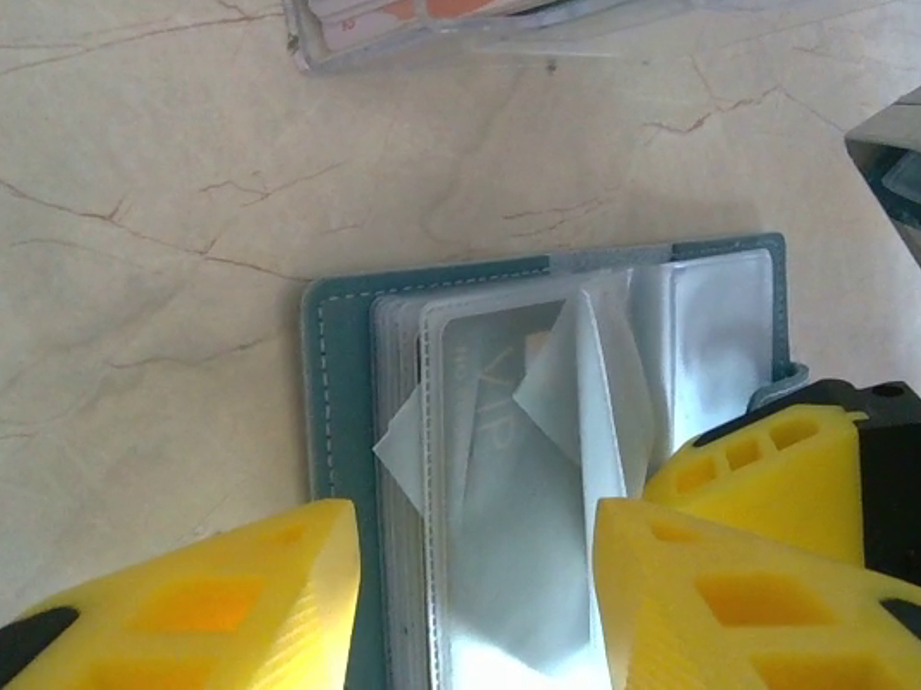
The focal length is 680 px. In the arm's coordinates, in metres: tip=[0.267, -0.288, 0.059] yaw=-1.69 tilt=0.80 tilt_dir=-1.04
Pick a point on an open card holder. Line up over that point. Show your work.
Open card holder: at (338, 432)
Spot straight below the gripper: (338, 472)
Error right in the picture ≈ 0.000 m
Error up in the picture ≈ 0.007 m
Picture right, in the arm's axes = (cos(yaw), sin(yaw)) = (cos(-1.69), sin(-1.69)) = (-0.119, -0.993)
Picture up, in the arm's axes = (-sin(yaw), cos(yaw)) = (0.993, -0.119)
Move = error right * picture right + error up * picture up = 0.000 * (-0.119, -0.993) + 0.007 * (0.993, -0.119) = (0.007, -0.001) m
Goal = tip + move = (0.267, -0.288) + (0.007, -0.001) = (0.274, -0.289) m
Distance to move = sqrt(0.007^2 + (-0.001)^2) = 0.007 m
Lined up before the move (within 0.02 m)? 0.007 < 0.02, so yes
